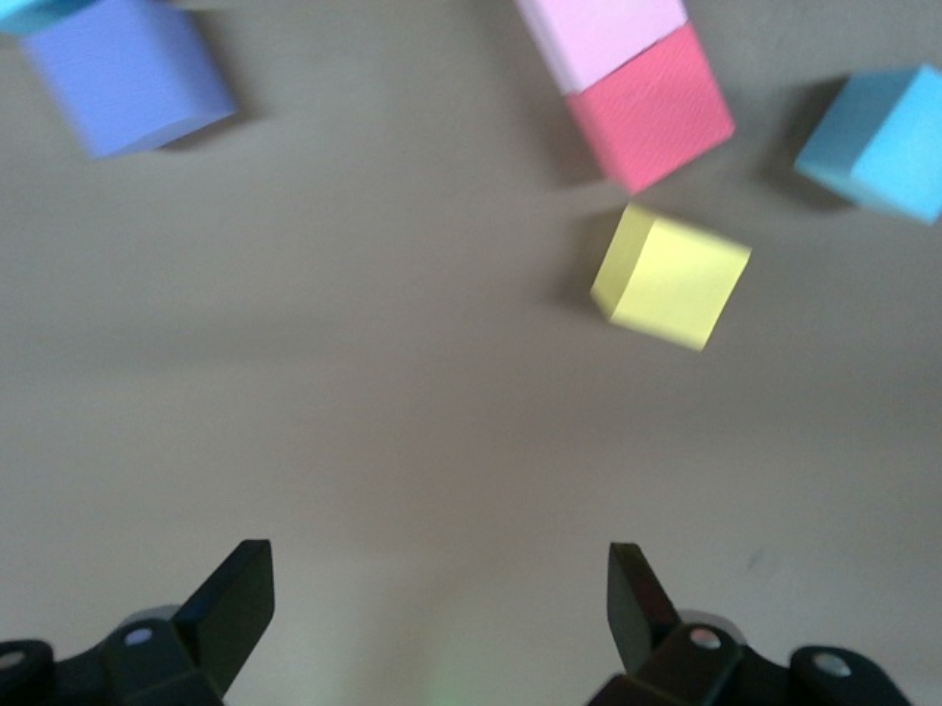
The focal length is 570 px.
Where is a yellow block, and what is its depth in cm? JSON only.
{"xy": [668, 275], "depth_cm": 32.9}
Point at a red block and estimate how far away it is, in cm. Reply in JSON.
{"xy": [655, 113], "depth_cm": 29.5}
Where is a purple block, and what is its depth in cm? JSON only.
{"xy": [125, 66], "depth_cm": 29.0}
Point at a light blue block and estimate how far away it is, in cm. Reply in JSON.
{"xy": [875, 147], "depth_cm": 30.4}
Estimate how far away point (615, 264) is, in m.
0.359
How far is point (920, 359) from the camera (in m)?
0.423
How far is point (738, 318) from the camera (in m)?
0.407
